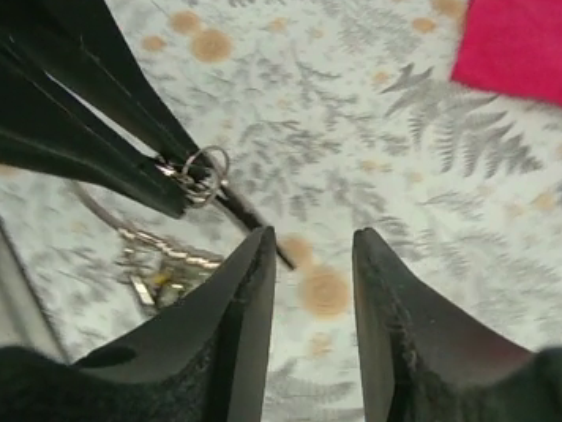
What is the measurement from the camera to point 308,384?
0.453 m

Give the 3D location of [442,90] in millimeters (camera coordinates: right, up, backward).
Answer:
(151, 112, -561)

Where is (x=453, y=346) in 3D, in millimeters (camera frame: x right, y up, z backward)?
(22, -17, -79)

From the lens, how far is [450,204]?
1.678 ft

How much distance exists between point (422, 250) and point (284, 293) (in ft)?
0.378

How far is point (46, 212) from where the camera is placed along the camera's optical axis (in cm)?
51.2

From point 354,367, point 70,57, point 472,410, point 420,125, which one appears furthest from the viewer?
point 420,125

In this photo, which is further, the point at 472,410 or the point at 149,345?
the point at 149,345

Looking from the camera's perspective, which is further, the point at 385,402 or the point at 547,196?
the point at 547,196

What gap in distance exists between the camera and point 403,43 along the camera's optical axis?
23.05 inches

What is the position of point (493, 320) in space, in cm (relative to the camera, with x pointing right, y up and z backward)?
(16.3, -8.3, -47.1)

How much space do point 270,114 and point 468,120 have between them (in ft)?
0.586

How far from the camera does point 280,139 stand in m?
0.539

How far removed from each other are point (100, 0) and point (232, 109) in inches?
15.70

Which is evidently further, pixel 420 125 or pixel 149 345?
pixel 420 125

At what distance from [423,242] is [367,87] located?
0.158 m

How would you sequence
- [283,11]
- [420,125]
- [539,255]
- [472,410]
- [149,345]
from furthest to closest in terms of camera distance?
[283,11], [420,125], [539,255], [149,345], [472,410]

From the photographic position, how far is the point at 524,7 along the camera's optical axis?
1.888 feet

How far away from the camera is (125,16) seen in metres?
0.600

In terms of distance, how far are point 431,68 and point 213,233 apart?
0.845 ft

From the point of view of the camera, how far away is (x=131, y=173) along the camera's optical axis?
181mm

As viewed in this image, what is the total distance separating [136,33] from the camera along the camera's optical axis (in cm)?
59.1

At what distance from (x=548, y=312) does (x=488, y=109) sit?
7.45 inches
